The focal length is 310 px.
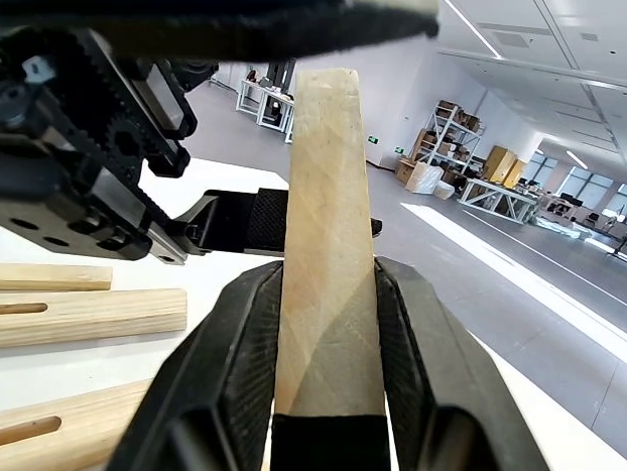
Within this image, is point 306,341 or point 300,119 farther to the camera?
point 300,119

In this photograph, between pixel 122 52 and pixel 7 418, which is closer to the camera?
pixel 122 52

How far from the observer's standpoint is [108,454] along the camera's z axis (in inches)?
6.49

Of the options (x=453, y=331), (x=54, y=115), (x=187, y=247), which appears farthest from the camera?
(x=187, y=247)

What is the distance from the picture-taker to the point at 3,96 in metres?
0.082

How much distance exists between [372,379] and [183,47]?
93 mm

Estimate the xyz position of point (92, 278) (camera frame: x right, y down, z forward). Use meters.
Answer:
(-0.204, 0.040, 0.289)

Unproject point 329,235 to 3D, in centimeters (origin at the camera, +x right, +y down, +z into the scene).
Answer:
(0.5, 0.0, 9.5)

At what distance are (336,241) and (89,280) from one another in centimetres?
28.9

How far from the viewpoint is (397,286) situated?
7.4cm

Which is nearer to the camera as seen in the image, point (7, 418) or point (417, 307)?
point (417, 307)

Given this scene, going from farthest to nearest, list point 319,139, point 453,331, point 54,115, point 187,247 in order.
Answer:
point 187,247 → point 319,139 → point 54,115 → point 453,331

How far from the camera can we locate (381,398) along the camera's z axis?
0.072 meters

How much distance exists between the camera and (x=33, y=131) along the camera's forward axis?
3.25 inches

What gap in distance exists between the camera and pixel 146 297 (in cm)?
27.3

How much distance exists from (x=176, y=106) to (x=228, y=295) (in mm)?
112

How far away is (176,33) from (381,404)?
100 millimetres

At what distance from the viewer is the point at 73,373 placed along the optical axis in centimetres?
21.5

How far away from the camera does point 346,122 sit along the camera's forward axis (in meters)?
0.118

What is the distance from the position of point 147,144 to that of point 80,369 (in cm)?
18.0

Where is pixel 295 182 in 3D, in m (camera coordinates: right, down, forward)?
(-0.006, -0.018, 0.106)

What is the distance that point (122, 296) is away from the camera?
26.6cm
